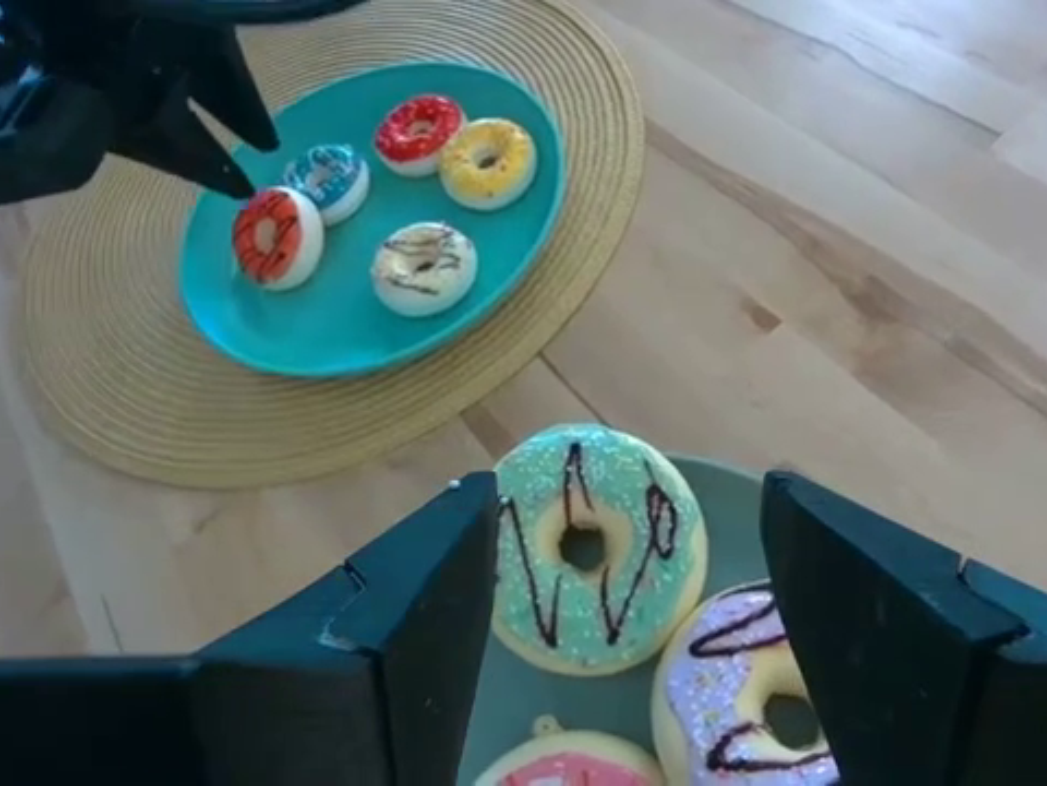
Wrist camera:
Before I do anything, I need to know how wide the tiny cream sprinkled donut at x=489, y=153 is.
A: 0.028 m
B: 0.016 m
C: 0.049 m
C: 0.049 m
